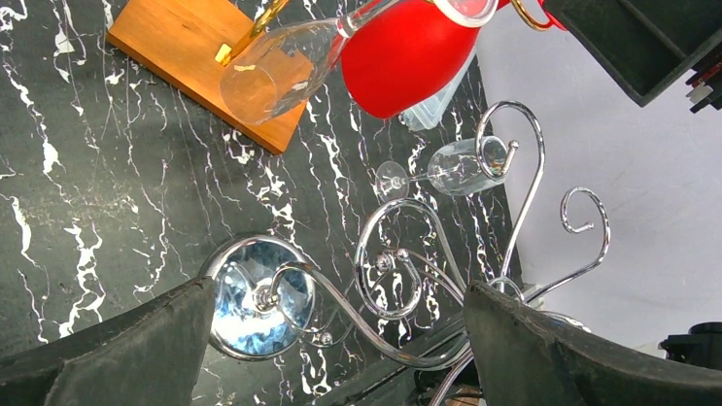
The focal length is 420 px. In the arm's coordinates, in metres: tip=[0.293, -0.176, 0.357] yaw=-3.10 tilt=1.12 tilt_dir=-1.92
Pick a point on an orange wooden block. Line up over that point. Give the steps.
Orange wooden block: pixel (170, 33)
Going straight down, the gripper lands at: (130, 283)
Offset right in the picture ≈ 0.018 m
Offset up in the picture ≈ 0.257 m
Picture right, in the arm's axes = (cos(yaw), sin(yaw)) = (cos(-3.10), sin(-3.10)) = (-0.999, -0.042)
Picture up, in the arm's axes = (-sin(yaw), cos(yaw)) = (0.042, -0.999)
Move = offset right × picture right + offset up × picture up = 0.018 × (-0.999, -0.042) + 0.257 × (0.042, -0.999) = (-0.007, -0.257) m
Target = tip + move = (0.293, -0.176) + (-0.007, -0.257) = (0.286, -0.433) m
Distance to move = √((-0.007)² + (-0.257)²) = 0.257 m
Already lined up (within 0.02 m)? 0.257 ≥ 0.02, so no
